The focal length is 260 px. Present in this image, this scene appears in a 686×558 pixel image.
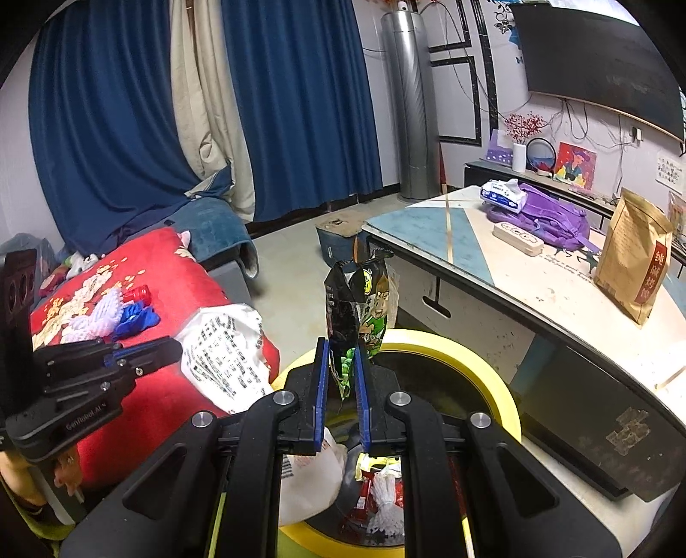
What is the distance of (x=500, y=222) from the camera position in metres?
0.701

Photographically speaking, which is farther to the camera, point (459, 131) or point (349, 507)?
point (459, 131)

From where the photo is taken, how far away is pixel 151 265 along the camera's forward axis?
44.2 centimetres

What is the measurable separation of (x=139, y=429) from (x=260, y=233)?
1970 mm

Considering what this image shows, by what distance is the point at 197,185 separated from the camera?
1.450 metres

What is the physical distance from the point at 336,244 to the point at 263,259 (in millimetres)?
594

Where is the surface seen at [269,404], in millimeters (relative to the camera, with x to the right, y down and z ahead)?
(-22, 38, 73)

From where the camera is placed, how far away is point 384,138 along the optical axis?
2.088 m

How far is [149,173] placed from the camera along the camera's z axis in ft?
4.245

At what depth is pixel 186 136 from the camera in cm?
126.6

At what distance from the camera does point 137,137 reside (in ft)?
3.755

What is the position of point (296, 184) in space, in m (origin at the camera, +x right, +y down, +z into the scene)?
(-0.344, -0.747, 1.912)

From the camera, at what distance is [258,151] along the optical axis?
1645 millimetres

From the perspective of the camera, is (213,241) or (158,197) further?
(158,197)

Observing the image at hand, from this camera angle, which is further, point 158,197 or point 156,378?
point 158,197

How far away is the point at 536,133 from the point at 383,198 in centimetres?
150.2

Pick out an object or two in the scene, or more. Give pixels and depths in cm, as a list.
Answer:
- dark snack wrapper (360, 309): 11.4 cm
- purple backpack (545, 219): 61.9 cm

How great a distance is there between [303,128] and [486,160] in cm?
137.9
